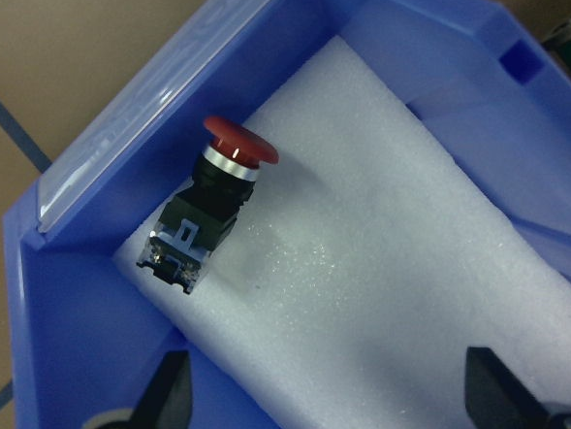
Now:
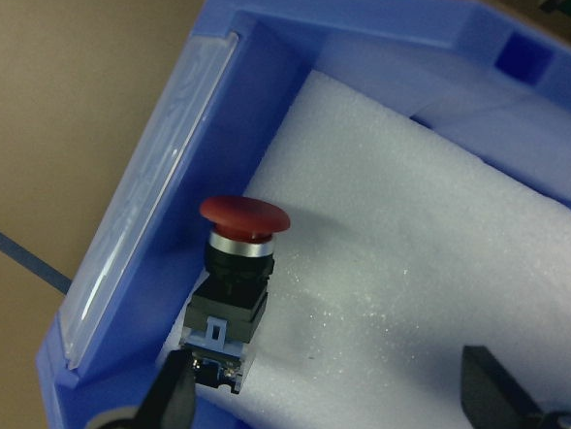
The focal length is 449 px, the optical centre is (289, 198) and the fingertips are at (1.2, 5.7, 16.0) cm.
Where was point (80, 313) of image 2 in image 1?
[61, 185]
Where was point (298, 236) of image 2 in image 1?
[278, 177]
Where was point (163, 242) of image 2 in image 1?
[160, 141]
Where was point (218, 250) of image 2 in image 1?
[209, 162]
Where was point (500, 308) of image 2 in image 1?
[430, 287]
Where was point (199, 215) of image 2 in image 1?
[200, 127]
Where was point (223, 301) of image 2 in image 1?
[200, 208]
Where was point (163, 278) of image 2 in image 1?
[148, 175]
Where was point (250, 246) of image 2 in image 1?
[239, 167]
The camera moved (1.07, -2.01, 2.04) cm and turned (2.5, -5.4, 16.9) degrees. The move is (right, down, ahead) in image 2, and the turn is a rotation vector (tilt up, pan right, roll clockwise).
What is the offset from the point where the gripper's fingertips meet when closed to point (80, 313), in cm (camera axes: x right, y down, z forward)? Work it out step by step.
Same point in image 1: (61, 185)
Lens distortion: small
Corrected for the turn = (61, 185) rotated by (-2.5, 5.4, -16.9) degrees = (119, 263)
Disparity in y = 263 - 313 = -50 px
Pixels from centre = 263 - 198 = 65 px
Depth = (focal length * move down - pixels from centre * move ahead) / disparity = (449 * (-2.01) - 65 * 2.04) / (-50) = (-902.49 - 132.6) / (-50) = -1035.09 / (-50) = 20.7 cm
Right of the camera = (x - centre x) * depth / focal length = (80 - 289) * 20.7 / 449 = -9.6 cm
Down from the camera = (y - centre y) * depth / focal length = (313 - 198) * 20.7 / 449 = 5.3 cm
From the fingertips = (right, down, depth) - fingertips = (-9.6, 5.3, 20.7) - (1.2, 5.7, 16.0) = (-10.8, -0.4, 4.7) cm
Would closing now pinch that exact spot? no
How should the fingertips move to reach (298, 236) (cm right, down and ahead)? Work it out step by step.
Same point in image 1: (278, 177)
Lens distortion: small
Corrected for the turn = (278, 177) rotated by (-2.5, 5.4, -16.9) degrees = (317, 194)
Disparity in y = 194 - 236 = -42 px
Pixels from centre = 194 - 198 = -4 px
Depth = (focal length * move down - pixels from centre * move ahead) / disparity = (449 * (-2.01) - (-4) * 2.04) / (-42) = (-902.49 - (-8.16)) / (-42) = -894.33 / (-42) = 21.3 cm
Right of the camera = (x - centre x) * depth / focal length = (298 - 289) * 21.3 / 449 = 0.4 cm
Down from the camera = (y - centre y) * depth / focal length = (236 - 198) * 21.3 / 449 = 1.8 cm
From the fingertips = (right, down, depth) - fingertips = (0.4, 1.8, 21.3) - (1.2, 5.7, 16.0) = (-0.8, -3.9, 5.3) cm
Would closing now pinch that exact spot? no
